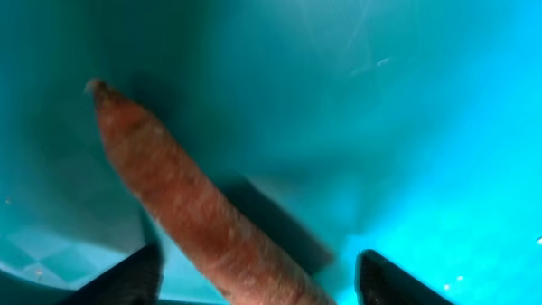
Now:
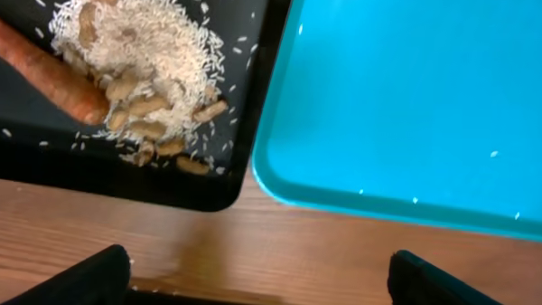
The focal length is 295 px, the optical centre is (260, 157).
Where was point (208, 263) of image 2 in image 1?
out of view
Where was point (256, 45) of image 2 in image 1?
out of view
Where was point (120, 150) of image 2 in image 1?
out of view
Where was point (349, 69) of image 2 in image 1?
out of view
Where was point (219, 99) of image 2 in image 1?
out of view
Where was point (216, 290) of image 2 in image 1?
out of view
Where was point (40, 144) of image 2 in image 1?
out of view
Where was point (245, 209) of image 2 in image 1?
out of view
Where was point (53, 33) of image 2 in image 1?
out of view
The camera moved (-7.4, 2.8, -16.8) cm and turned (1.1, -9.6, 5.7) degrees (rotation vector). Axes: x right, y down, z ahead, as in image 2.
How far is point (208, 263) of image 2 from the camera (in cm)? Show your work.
Match in image 1: out of view, so can't triangulate
Depth ≈ 31.6 cm
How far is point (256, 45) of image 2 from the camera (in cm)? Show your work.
Match in image 1: out of view, so can't triangulate
Depth ≈ 21.6 cm
